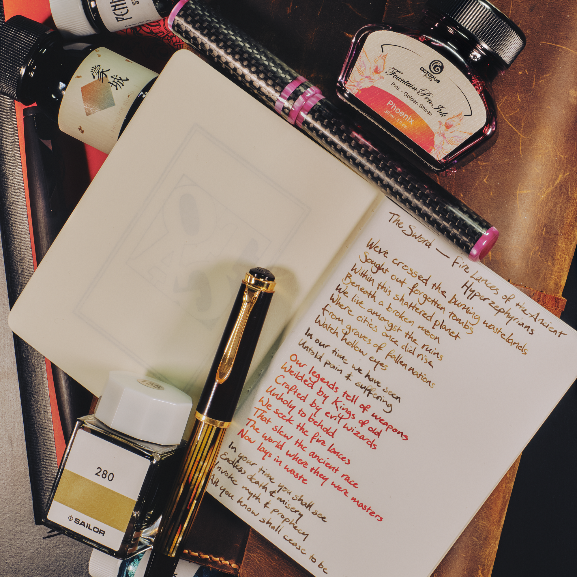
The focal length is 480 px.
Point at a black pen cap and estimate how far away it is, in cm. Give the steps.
Position in the image: (236, 346)
Edge pixels: (212, 418), (264, 268)
Apparent size = sqrt((264 - 212)^2 + (418 - 268)^2) = 159 px
Actual size: about 6.1 cm
Distance from the camera = focal length * actual size / apparent size = 480 * 6.1 / 159 = 18.4 cm
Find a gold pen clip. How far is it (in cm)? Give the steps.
Position in the image: (241, 323)
Edge pixels: (218, 382), (259, 278)
Apparent size = sqrt((259 - 218)^2 + (382 - 278)^2) = 112 px
Actual size: about 4.2 cm
Distance from the camera = focal length * actual size / apparent size = 480 * 4.2 / 112 = 18.0 cm
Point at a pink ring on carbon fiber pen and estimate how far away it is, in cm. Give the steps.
Position in the image: (301, 102)
Edge pixels: (288, 120), (315, 86)
Apparent size = sqrt((315 - 288)^2 + (120 - 86)^2) = 43 px
Actual size: about 1.7 cm
Distance from the camera = focal length * actual size / apparent size = 480 * 1.7 / 43 = 19.0 cm
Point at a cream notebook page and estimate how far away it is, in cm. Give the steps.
Position in the image: (188, 234)
Edge pixels: (49, 359), (297, 131)
Apparent size = sqrt((297 - 49)^2 + (359 - 131)^2) = 337 px
Actual size: about 13.7 cm
Distance from the camera = focal length * actual size / apparent size = 480 * 13.7 / 337 = 19.5 cm
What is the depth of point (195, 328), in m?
0.197
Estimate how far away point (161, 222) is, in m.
0.197
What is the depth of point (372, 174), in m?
0.188
